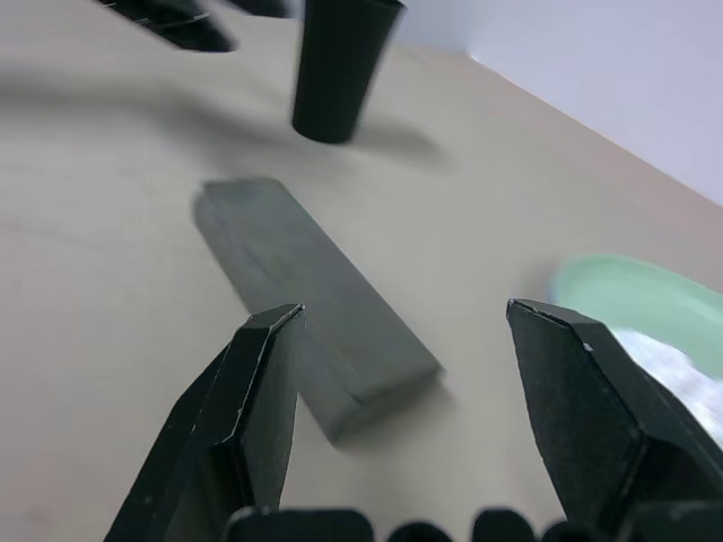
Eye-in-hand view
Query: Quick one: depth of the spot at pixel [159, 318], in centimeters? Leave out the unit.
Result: 18.7
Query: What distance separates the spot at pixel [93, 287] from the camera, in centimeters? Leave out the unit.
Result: 18.9
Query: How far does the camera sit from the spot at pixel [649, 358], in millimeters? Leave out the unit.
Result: 217
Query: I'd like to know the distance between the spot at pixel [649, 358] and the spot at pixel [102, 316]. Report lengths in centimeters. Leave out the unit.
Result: 25.3
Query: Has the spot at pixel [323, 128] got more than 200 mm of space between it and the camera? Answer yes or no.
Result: Yes
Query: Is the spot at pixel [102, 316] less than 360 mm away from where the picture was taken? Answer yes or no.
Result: Yes
